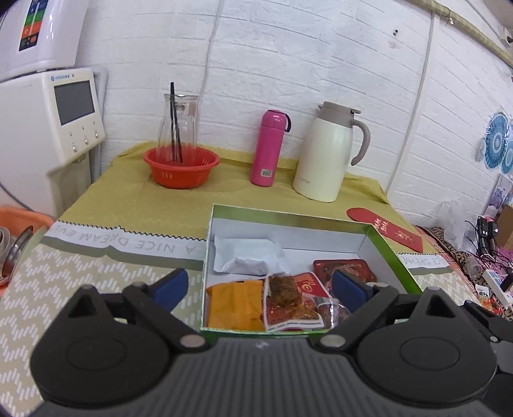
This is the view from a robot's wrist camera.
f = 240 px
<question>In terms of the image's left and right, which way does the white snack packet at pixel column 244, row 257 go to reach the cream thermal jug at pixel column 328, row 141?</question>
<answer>right</answer>
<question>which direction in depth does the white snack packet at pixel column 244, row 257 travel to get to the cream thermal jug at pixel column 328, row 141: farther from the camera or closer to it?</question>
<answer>farther</answer>
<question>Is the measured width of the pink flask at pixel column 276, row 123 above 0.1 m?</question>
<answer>no</answer>
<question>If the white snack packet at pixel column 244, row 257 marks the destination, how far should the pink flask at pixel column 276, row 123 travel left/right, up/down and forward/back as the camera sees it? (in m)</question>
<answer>0.057 m to the left / 0.280 m down / 0.240 m back</answer>
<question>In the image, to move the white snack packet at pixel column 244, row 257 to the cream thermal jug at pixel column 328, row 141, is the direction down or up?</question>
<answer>up</answer>
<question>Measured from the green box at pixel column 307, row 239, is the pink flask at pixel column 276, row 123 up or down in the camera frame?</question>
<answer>up</answer>
